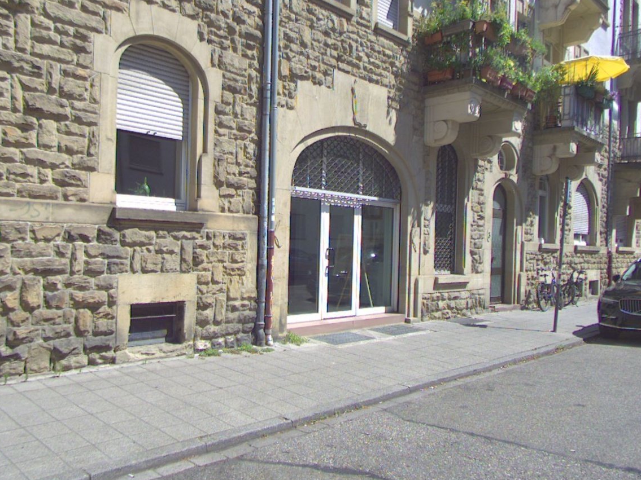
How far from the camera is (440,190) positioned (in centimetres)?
1260

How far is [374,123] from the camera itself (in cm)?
1023

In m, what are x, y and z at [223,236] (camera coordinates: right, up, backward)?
(-1.31, 0.05, -7.49)

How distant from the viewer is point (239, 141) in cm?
774

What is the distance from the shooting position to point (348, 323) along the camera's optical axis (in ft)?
32.3

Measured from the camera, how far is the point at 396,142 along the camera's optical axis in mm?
10769

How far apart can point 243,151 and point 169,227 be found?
1619 millimetres

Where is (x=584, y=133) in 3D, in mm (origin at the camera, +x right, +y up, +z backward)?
(6721, 2639, -15796)

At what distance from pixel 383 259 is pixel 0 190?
8.21m

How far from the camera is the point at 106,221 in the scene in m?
6.07

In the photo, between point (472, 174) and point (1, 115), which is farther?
point (472, 174)

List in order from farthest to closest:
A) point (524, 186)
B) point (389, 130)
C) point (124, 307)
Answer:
point (524, 186)
point (389, 130)
point (124, 307)

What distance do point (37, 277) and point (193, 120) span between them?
294 centimetres

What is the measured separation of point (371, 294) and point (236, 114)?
5803mm

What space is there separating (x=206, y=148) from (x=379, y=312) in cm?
502

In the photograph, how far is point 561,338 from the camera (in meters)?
10.9

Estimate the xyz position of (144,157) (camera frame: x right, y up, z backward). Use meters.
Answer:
(-3.16, 1.44, -9.77)

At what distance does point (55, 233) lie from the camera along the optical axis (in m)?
5.62

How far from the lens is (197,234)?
7108 millimetres

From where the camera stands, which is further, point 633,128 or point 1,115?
point 633,128

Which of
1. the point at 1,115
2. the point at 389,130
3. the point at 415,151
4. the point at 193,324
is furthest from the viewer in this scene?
the point at 415,151

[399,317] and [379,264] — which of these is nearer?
[399,317]

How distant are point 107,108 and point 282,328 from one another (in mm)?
4059
